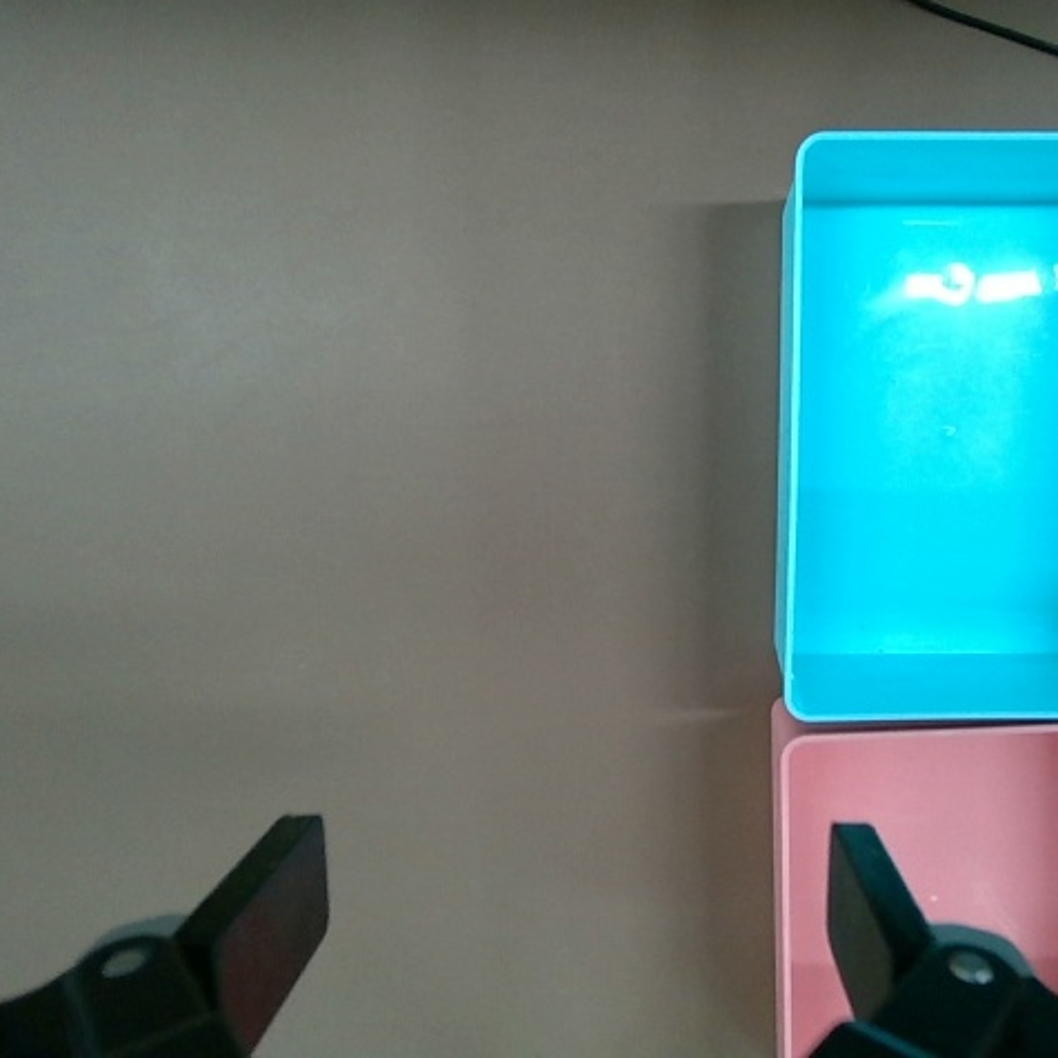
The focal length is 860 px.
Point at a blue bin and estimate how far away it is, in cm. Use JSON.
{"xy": [1014, 301], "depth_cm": 55.5}
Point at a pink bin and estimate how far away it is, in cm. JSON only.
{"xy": [1032, 834], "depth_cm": 59.9}
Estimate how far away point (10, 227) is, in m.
0.547
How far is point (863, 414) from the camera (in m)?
0.565
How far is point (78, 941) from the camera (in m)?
0.607
